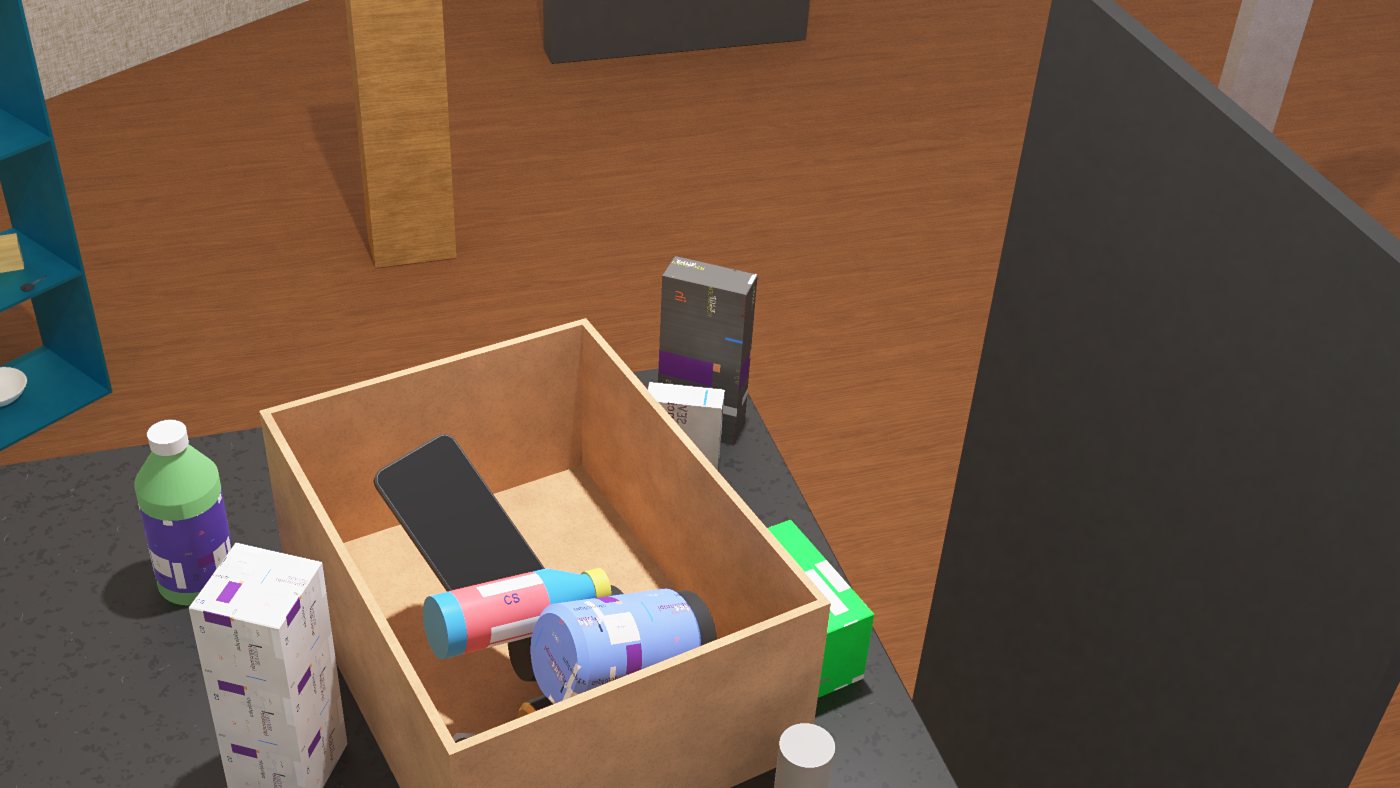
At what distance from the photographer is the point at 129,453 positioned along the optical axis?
149.2 centimetres

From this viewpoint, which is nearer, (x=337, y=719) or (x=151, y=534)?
(x=337, y=719)

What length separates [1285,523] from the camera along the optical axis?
1287 millimetres

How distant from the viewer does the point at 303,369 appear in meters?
2.887

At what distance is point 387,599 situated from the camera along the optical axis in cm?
135.4

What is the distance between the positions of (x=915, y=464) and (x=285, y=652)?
1.811 m

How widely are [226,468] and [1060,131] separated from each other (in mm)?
873

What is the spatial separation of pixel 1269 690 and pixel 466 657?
2.256 feet

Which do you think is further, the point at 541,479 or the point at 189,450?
the point at 541,479

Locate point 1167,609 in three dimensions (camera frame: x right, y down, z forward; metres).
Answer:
(0.444, 0.205, 1.482)

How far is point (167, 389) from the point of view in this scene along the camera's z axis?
282.1 centimetres

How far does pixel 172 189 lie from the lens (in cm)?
335.9

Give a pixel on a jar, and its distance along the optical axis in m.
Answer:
(614, 638), 1.112 m

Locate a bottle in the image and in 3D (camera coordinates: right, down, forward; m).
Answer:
(181, 513), at (-0.424, 0.098, 1.277)

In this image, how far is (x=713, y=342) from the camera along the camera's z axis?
4.848 ft

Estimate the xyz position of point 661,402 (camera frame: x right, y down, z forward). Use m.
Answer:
(-0.036, 0.008, 1.459)

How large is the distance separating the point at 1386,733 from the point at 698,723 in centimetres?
158.4

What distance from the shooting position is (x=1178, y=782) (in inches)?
59.44

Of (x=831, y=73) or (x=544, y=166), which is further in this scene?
(x=831, y=73)
